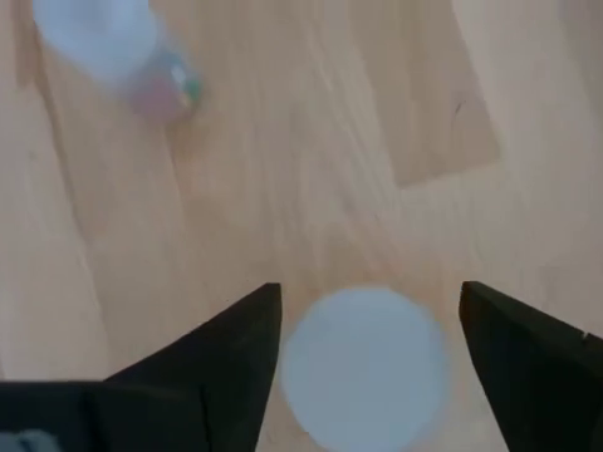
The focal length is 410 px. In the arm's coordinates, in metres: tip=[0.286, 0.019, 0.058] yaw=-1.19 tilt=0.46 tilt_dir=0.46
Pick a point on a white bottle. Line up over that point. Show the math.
White bottle: pixel (107, 33)
Spot straight below the gripper: (370, 296)
Gap right in the image ≈ -0.078 m
Gap up in the image ≈ 0.079 m
Image right, in the arm's axes = (cos(yaw), sin(yaw)) = (cos(-1.19), sin(-1.19)) = (0.372, -0.928)
Image up, in the arm's axes = (-sin(yaw), cos(yaw)) = (0.928, 0.372)
Move = gap right × image right + gap up × image up = -0.078 × (0.372, -0.928) + 0.079 × (0.928, 0.372) = (0.044, 0.102) m
Target = tip + move = (0.286, 0.019) + (0.044, 0.102) = (0.330, 0.121) m
Length of the move = √(0.044² + 0.102²) = 0.111 m
Lined up before moving (within 0.02 m)? 0.111 ≥ 0.02, so no
